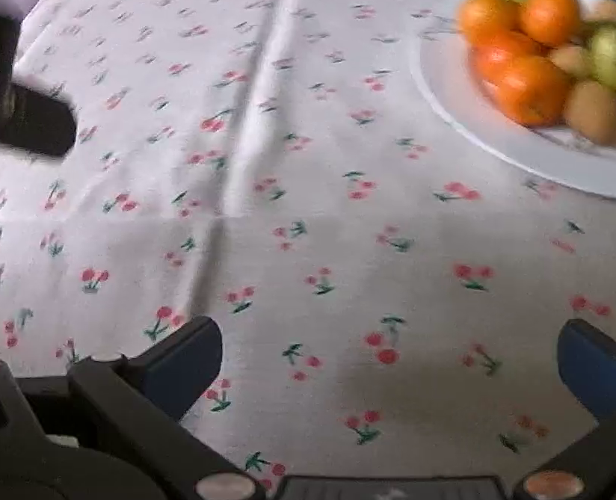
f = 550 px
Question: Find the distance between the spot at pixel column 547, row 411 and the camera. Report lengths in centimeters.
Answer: 15.8 centimeters

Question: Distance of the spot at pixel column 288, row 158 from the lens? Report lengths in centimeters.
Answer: 25.3 centimeters

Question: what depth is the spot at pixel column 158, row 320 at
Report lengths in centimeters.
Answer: 20.5 centimeters

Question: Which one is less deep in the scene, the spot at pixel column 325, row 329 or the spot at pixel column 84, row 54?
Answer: the spot at pixel column 325, row 329

